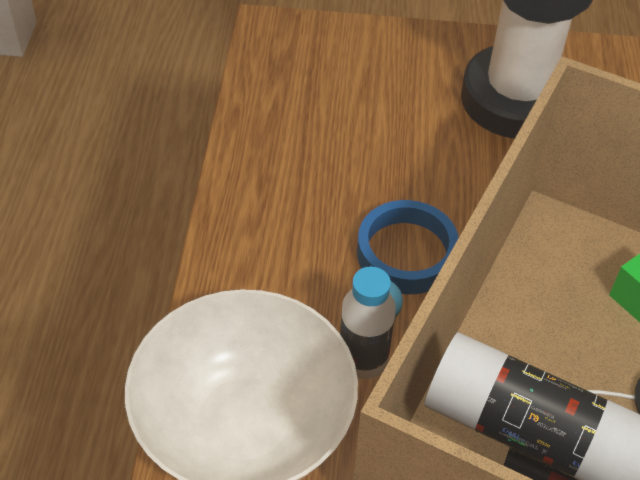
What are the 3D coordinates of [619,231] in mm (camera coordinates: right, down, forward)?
(291, -8, 1000)

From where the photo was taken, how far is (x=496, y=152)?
1.065m

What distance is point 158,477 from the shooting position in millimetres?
834

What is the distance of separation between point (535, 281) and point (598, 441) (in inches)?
11.02

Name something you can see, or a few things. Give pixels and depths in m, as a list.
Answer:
- bowl [241, 388]: 0.882 m

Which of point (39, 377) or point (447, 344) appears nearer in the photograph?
point (447, 344)

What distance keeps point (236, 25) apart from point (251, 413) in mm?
502

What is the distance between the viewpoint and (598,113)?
3.020 ft

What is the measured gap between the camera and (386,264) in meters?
0.972

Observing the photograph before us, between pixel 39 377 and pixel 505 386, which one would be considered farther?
pixel 39 377

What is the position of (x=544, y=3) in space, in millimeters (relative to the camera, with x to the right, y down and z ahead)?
(207, -218, 947)

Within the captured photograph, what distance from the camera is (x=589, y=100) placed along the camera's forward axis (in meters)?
0.915

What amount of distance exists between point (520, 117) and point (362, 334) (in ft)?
1.110

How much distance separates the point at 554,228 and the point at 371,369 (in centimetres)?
25.0

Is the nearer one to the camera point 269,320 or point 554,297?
point 269,320

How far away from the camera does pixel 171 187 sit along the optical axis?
196.1 cm

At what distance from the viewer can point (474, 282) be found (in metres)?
0.897

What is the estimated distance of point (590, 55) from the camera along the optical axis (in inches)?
45.72
